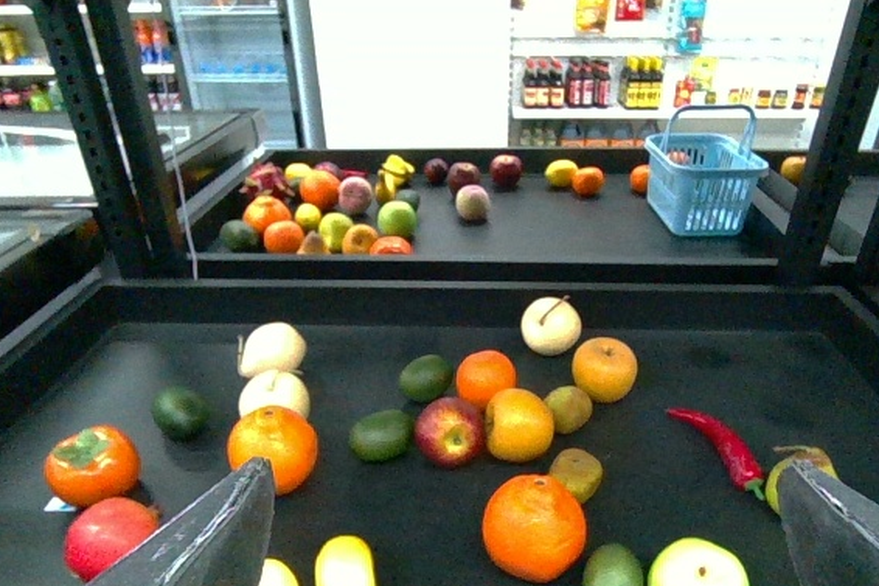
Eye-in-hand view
the large orange grip opening: 10 cm
